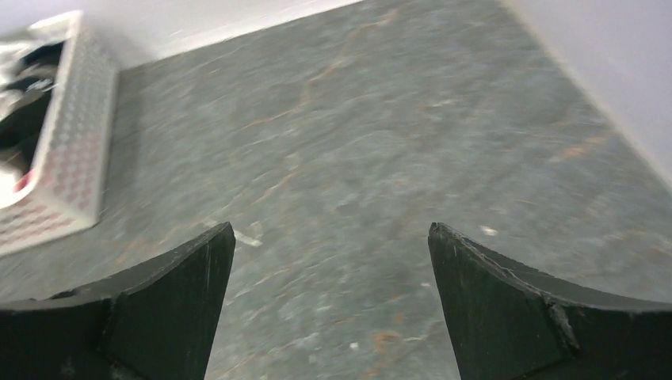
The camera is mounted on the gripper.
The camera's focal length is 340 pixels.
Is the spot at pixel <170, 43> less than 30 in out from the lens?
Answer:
yes
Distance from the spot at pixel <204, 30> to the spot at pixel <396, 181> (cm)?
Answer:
about 37.3 cm
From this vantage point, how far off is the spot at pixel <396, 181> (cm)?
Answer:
about 32.3 cm
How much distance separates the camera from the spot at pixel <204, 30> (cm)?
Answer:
about 49.2 cm
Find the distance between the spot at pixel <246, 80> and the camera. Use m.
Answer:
about 0.436 m
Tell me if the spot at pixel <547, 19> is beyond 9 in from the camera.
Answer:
yes
